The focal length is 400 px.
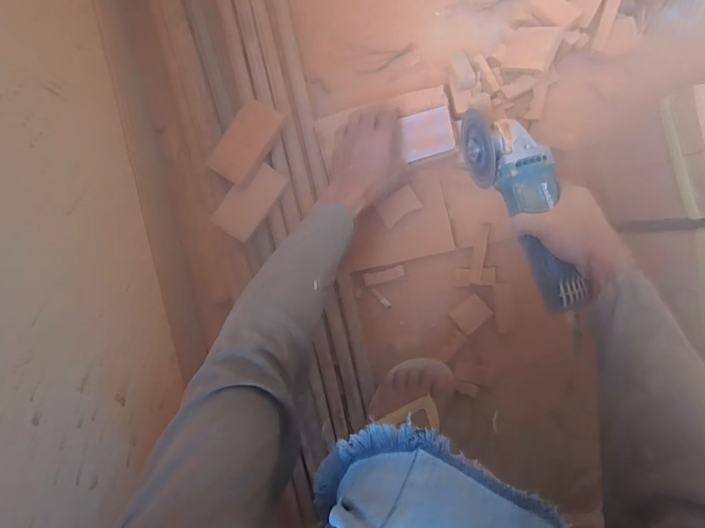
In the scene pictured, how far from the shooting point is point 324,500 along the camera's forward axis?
30.3 centimetres

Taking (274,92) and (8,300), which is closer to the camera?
(8,300)

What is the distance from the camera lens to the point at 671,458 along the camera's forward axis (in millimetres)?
328

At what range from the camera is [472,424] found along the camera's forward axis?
2.131ft

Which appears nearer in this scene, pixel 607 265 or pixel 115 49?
pixel 607 265

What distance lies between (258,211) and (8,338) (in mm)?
331

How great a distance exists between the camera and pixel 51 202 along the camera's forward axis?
0.400 meters

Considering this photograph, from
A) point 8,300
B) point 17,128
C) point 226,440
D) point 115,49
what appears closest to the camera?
point 226,440

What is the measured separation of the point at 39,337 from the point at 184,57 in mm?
446

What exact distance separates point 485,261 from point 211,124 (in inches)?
18.37

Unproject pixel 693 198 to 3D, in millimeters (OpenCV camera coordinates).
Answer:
(348, -67, 413)

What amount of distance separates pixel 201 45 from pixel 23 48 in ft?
0.804

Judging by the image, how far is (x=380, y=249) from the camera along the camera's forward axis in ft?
2.040

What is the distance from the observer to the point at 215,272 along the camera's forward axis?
24.82 inches

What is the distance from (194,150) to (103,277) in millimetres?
248

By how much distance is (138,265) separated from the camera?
1.695ft

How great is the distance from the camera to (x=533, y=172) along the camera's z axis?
48.1 cm

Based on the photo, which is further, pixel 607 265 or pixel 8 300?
pixel 607 265

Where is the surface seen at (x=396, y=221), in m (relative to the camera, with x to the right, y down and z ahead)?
(0.068, -0.066, 0.621)

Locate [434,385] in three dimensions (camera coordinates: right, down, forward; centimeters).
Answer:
(12.2, 18.1, 60.2)

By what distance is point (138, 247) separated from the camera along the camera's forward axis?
1.717ft

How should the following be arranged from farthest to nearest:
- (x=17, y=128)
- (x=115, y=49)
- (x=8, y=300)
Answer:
(x=115, y=49) → (x=17, y=128) → (x=8, y=300)

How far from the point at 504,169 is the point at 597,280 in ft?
0.544
